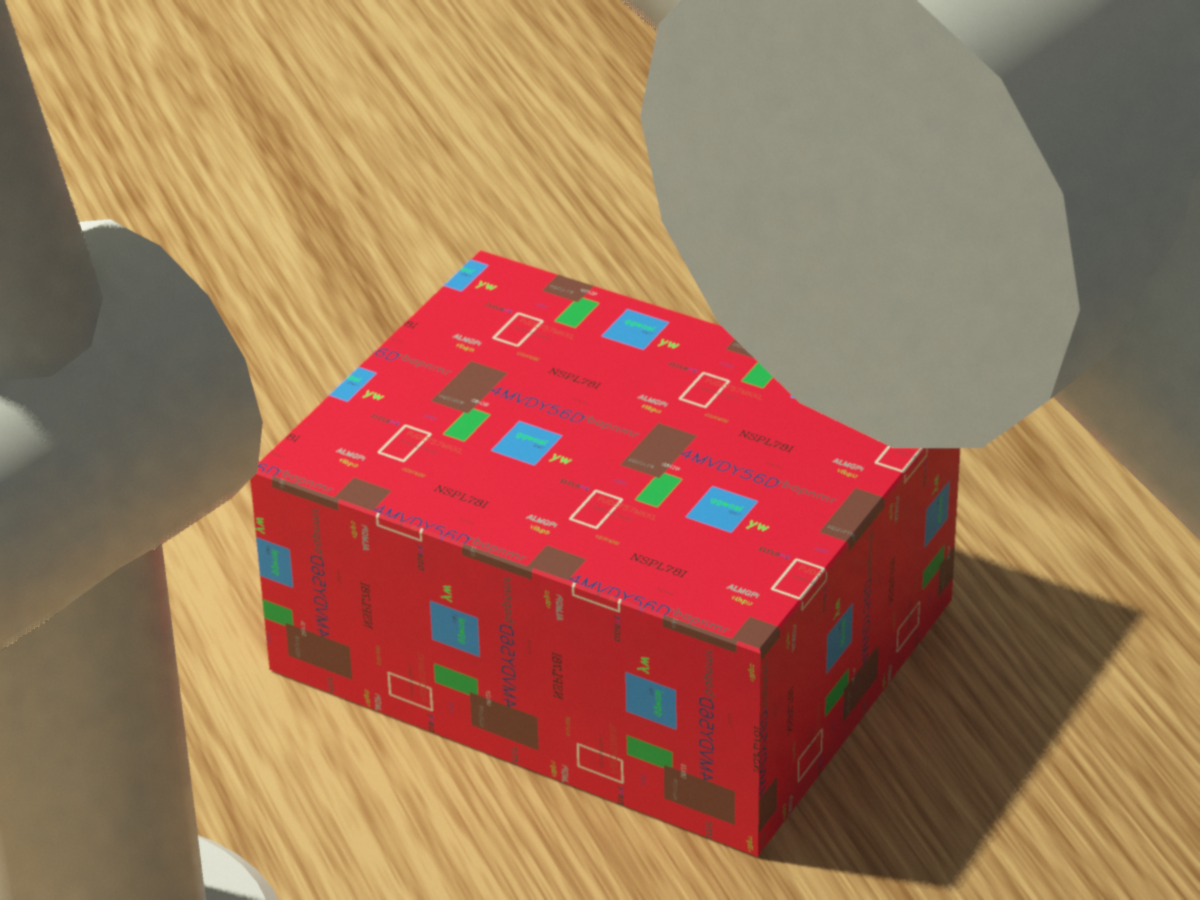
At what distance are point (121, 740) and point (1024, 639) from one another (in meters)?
0.316

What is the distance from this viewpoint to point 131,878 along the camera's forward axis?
0.831 meters

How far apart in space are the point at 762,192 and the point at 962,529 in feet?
1.957

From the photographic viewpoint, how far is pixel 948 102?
17.28 inches

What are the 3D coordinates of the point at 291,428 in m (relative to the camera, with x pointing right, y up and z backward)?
(-0.098, 0.007, -1.104)

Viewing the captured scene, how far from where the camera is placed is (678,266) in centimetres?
117.1

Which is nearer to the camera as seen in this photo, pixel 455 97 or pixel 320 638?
pixel 320 638

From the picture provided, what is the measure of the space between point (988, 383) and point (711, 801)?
1.628ft

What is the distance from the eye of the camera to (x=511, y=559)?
3.059 feet

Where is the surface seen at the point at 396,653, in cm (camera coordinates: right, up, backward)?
(-5.7, -5.7, -97.7)

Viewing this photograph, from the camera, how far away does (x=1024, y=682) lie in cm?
100.2

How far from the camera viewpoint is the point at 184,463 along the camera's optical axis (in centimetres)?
76.8

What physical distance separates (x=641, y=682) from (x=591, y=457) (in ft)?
0.234

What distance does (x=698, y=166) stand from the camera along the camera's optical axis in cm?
47.7

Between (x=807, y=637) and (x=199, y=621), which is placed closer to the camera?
(x=807, y=637)

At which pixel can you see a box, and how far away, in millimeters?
(601, 550), 935 millimeters

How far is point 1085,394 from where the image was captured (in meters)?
0.471

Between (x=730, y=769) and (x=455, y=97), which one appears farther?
(x=455, y=97)
